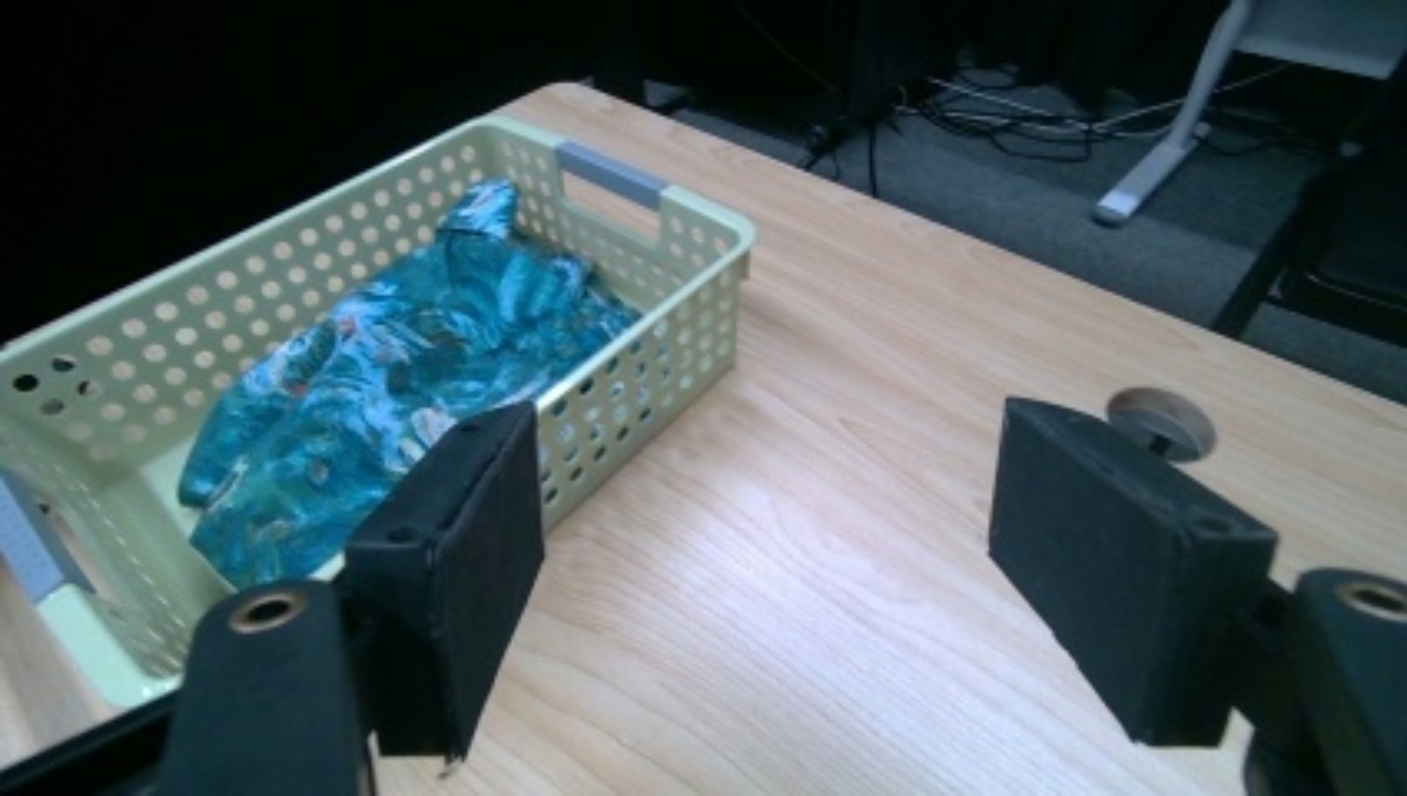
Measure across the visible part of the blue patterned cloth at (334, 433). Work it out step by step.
Physical span: about 24.5 cm
Edges: (196, 547), (560, 248)
Span in pixels = sqrt((560 - 196)^2 + (547 - 248)^2) = 471 px
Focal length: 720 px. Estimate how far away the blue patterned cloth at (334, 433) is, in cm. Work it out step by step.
Depth = focal length * physical span / span in pixels = 720 * 24.5 / 471 = 37.5 cm
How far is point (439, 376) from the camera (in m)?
0.353
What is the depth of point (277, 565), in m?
0.287
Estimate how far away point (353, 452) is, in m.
0.319
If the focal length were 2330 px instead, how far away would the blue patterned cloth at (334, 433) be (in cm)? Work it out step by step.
Depth = focal length * physical span / span in pixels = 2330 * 24.5 / 471 = 121.2 cm
